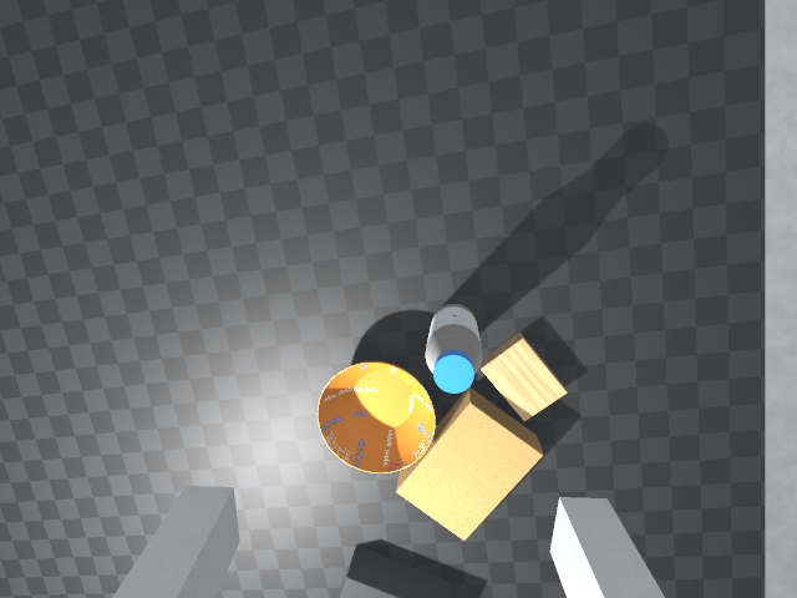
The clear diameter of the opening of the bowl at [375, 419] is 4.6 inches.
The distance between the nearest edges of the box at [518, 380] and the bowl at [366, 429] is 2.3 inches.
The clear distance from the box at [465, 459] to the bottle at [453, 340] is 1.8 inches.
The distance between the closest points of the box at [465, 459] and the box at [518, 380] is 0.4 inches.
